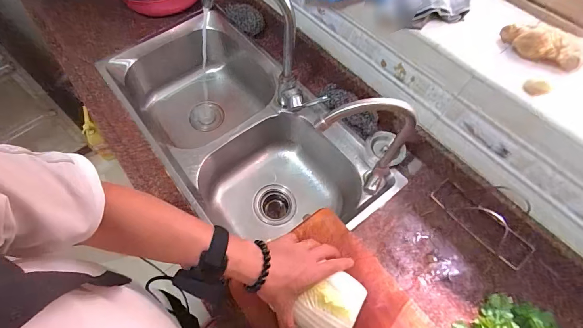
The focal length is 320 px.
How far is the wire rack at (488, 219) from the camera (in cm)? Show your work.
Opposite edges: (439, 184), (527, 261)
Actual size ≈ 20.6 cm
Size in pixels = √((527 - 439)² + (261 - 184)²) = 117 px
Distance = focal length · actual size / size in pixels = 320 · 20.6 / 117 = 56.3 cm
